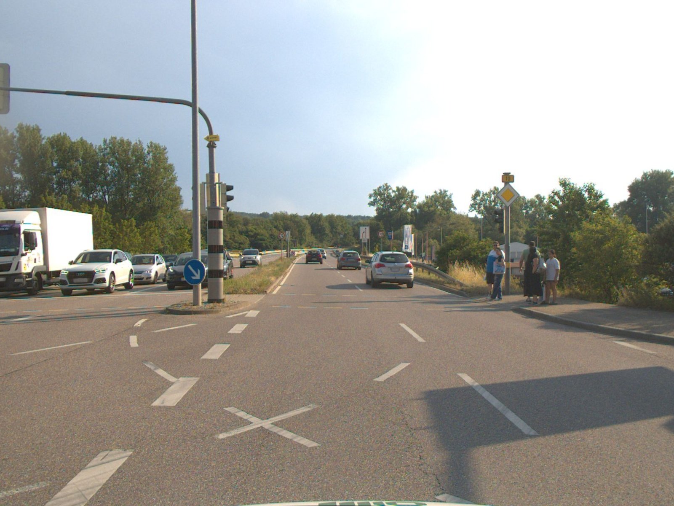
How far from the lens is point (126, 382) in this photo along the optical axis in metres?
7.83

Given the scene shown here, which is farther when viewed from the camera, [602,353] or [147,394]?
[602,353]

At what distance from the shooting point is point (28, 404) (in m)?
6.68

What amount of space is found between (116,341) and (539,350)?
6786 mm

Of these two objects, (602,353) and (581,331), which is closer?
(602,353)

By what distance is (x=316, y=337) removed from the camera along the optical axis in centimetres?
1205

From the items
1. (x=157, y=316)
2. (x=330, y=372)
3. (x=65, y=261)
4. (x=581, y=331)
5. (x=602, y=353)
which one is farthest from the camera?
(x=65, y=261)

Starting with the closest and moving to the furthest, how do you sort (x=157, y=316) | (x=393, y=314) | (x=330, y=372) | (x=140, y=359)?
(x=330, y=372)
(x=140, y=359)
(x=157, y=316)
(x=393, y=314)

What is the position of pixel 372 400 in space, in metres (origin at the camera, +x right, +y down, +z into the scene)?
(0.36, 1.44, 6.96)

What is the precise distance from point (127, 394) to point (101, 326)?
22.5 feet

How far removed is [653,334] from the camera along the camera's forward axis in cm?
1228

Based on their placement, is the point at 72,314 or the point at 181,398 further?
the point at 72,314

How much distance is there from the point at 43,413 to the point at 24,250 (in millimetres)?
22100

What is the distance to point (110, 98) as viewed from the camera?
731 inches

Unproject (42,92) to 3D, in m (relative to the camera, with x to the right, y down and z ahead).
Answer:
(-8.05, -4.19, 18.56)

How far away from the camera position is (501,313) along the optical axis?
16890 mm

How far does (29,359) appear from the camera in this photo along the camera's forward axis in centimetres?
939

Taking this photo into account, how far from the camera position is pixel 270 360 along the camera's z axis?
9503 mm

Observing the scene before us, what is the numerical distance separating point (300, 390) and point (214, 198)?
1190cm

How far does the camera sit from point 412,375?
27.8 feet

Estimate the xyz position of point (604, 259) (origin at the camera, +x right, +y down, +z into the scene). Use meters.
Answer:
(8.25, 0.21, 21.01)

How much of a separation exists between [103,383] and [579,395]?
5.27 metres

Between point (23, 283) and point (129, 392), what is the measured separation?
840 inches
